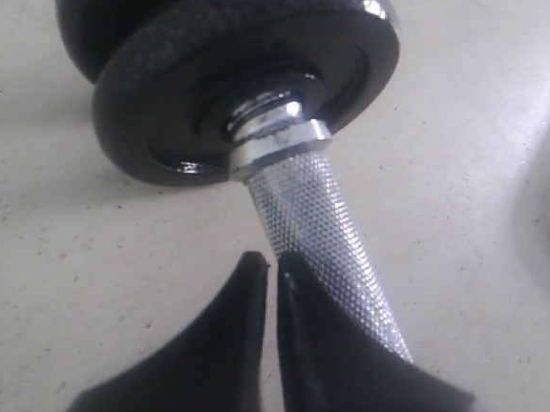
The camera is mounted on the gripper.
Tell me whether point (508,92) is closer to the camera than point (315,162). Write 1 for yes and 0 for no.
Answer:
0
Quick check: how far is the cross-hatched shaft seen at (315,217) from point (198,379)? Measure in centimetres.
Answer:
Roughly 6.1 cm in a straight line.
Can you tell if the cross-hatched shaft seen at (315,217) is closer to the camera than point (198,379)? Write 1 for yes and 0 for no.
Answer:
0
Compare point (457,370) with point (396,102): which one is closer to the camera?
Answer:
The nearer one is point (457,370).
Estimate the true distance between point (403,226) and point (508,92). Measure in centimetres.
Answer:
That's roughly 12.8 cm.
